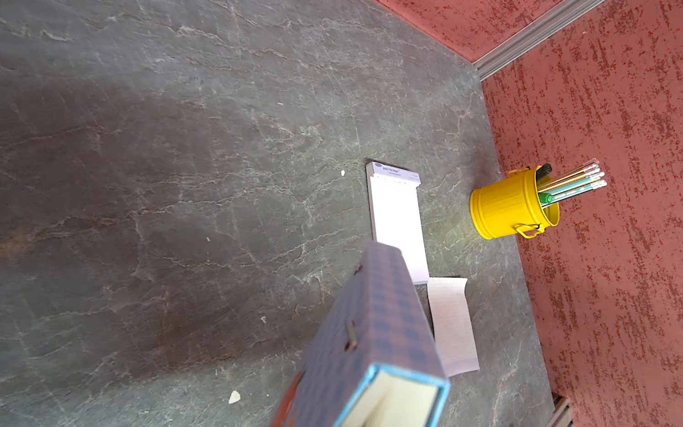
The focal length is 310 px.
Tell me the distance from the camera to point (x=219, y=73).
(A) 67.3 centimetres (B) 21.7 centimetres (C) 46.1 centimetres (D) 31.6 centimetres
Answer: (D)
Point (x=122, y=29) to point (x=121, y=270), how far?
(A) 18.3 centimetres (B) 32.0 centimetres (C) 56.1 centimetres (D) 98.2 centimetres
Answer: (A)
Give the depth of point (x=304, y=328) relative to the camera.
(A) 8.5 centimetres (B) 29.8 centimetres (C) 15.9 centimetres (D) 55.6 centimetres
Answer: (B)
How far away from the viewer does point (x=121, y=270) sit?
(A) 12.9 centimetres (B) 23.0 centimetres
Answer: (B)
Would you say point (x=395, y=108) sits under 30 centimetres away from the camera?
(A) Yes (B) No
Answer: (B)
